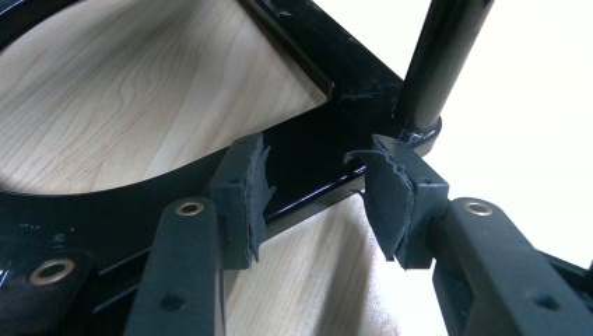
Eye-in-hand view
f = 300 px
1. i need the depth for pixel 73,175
~13.4 cm.
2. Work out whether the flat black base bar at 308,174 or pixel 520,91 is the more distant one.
Pixel 520,91.
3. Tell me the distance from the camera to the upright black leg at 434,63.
~9.0 cm.
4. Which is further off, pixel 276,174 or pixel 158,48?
Pixel 158,48.
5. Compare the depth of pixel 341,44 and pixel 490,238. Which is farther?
Pixel 341,44.
